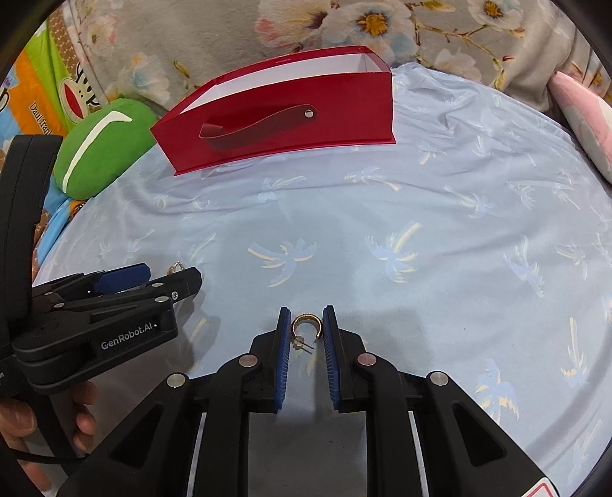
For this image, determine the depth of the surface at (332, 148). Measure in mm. 261 mm
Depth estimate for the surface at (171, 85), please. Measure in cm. 43.6 cm
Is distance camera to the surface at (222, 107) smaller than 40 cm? Yes
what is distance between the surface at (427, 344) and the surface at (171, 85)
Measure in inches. 29.5 in
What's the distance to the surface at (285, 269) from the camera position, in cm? 16.0 cm
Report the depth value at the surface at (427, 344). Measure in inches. 4.3 in
